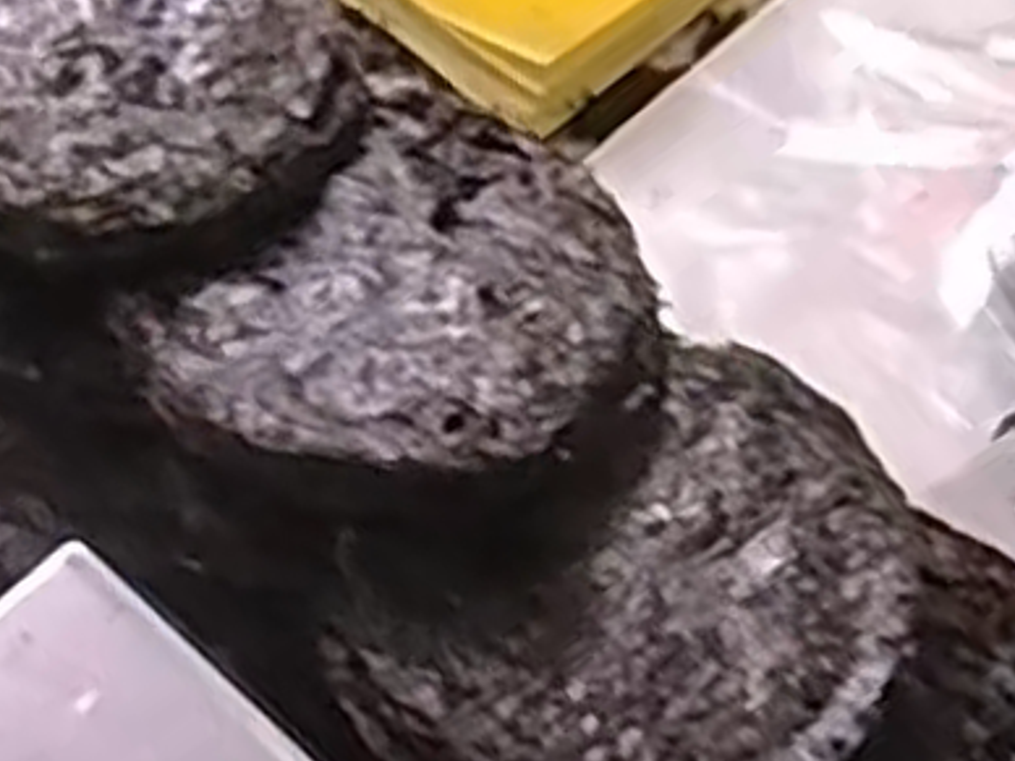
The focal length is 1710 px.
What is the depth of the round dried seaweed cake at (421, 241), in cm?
62.3
